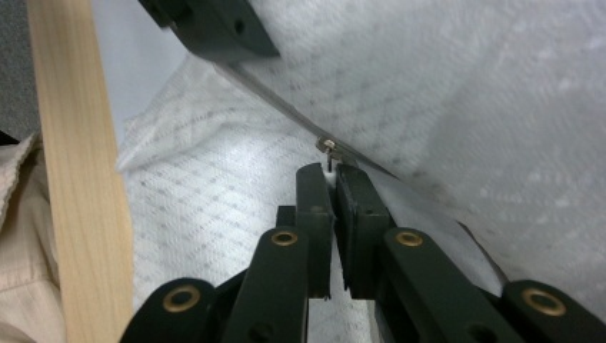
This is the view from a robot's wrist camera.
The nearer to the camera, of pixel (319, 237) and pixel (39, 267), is pixel (319, 237).
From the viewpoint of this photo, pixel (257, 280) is 0.048 metres away.
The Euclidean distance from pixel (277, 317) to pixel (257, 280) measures 0.008 metres.
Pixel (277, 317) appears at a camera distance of 0.040 metres.
